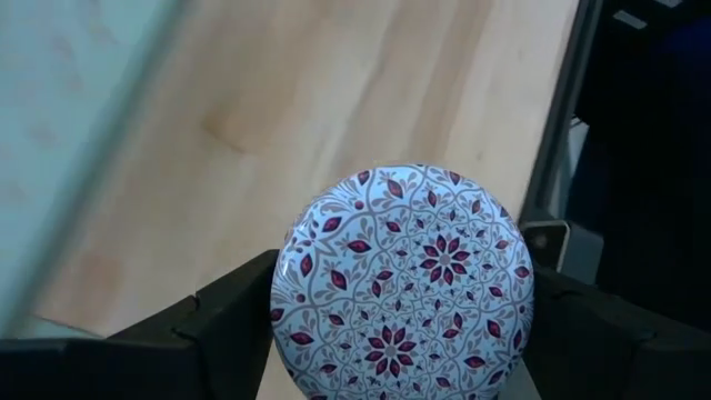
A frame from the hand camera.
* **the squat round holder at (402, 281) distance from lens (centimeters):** 8.1
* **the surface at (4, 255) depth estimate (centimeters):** 20.0
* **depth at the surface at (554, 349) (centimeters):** 7.9
